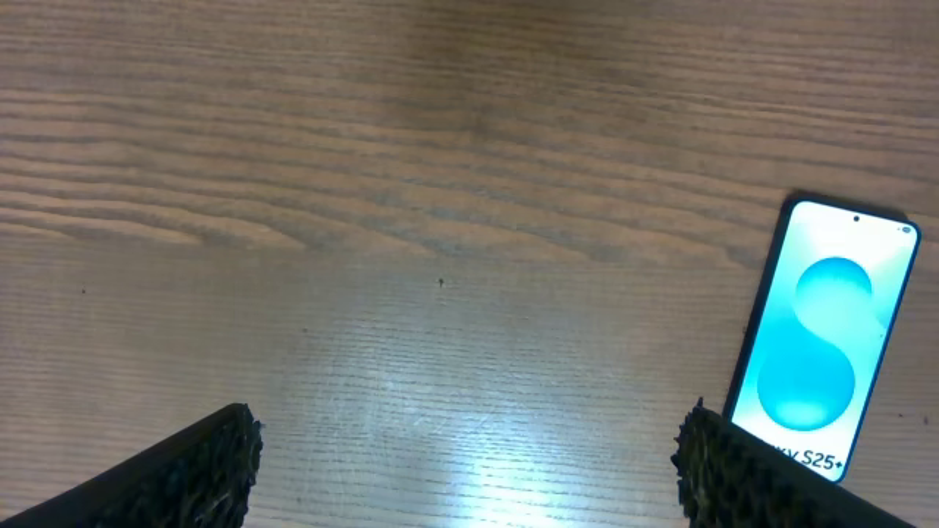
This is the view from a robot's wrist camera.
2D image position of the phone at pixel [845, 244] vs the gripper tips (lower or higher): higher
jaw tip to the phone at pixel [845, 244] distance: 27.2 centimeters
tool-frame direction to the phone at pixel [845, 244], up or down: down
